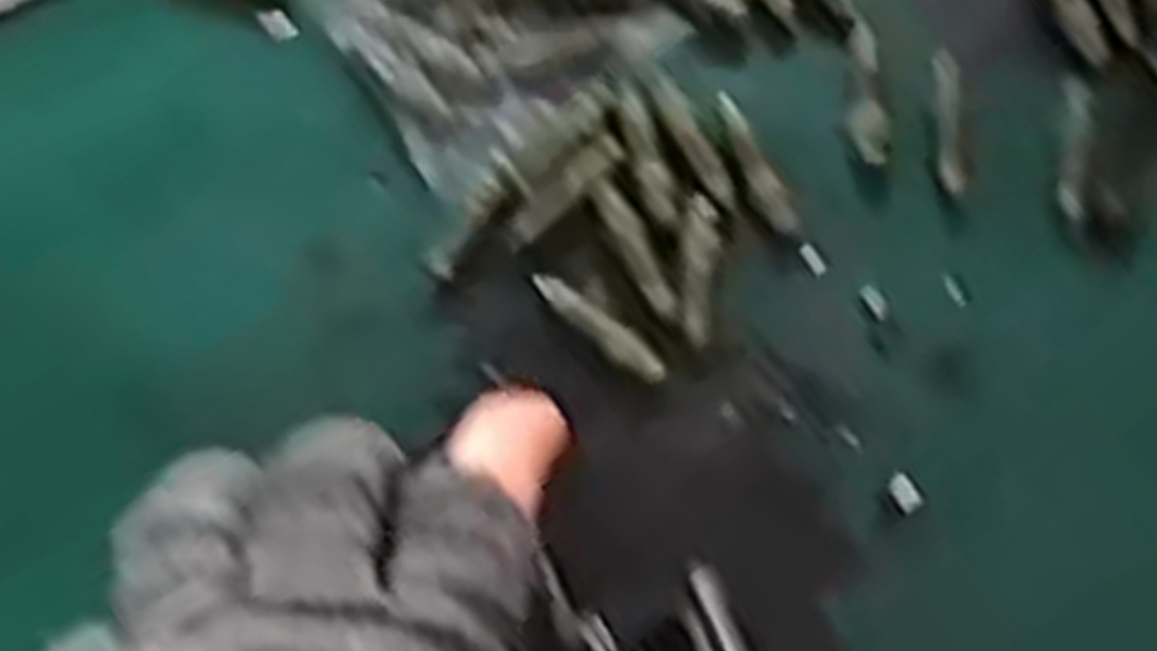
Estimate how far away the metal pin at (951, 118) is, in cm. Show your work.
Endpoints: (947, 49), (953, 205)
True span ~ 3.1 cm
Span in the image = sqrt((953 - 947)**2 + (205 - 49)**2) = 156 px
Focal length ~ 1860 px
Depth = focal length * true span / span in the image = 1860 * 3.1 / 156 = 37.0 cm
